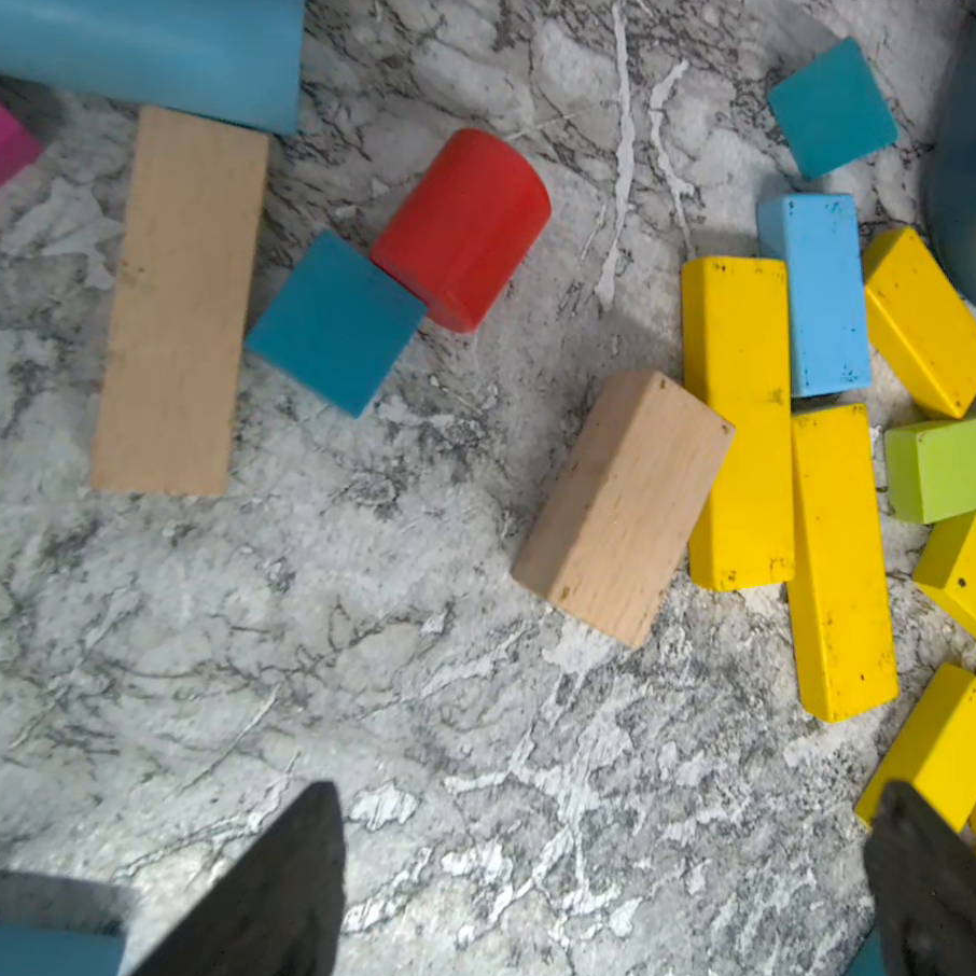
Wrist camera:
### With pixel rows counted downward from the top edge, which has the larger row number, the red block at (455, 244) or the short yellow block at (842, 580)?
the short yellow block

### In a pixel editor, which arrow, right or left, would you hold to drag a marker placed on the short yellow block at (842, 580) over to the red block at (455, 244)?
left

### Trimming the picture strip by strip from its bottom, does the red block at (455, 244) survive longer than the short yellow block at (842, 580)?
yes

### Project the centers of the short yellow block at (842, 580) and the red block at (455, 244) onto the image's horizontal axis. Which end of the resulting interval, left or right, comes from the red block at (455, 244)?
left

